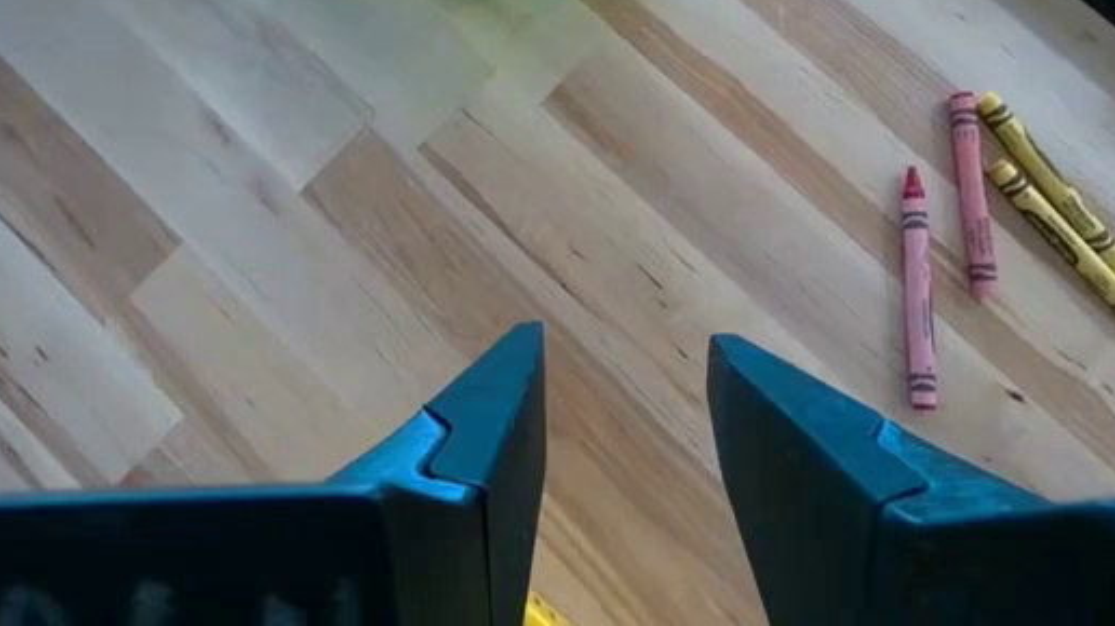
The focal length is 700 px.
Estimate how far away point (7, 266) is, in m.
0.270
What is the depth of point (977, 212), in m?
0.266
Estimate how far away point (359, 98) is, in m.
0.280
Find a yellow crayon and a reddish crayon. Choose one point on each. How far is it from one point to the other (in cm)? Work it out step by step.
Yellow crayon: pixel (1044, 216), depth ≈ 26.5 cm
Reddish crayon: pixel (923, 396), depth ≈ 25.7 cm
Difference across the image ≈ 8.3 cm
Depth difference = 26.5 − 25.7 = 0.8 cm
Total distance = √(difference across the image² + depth difference²) = √(8.3² + 0.8²) = 8.3 cm
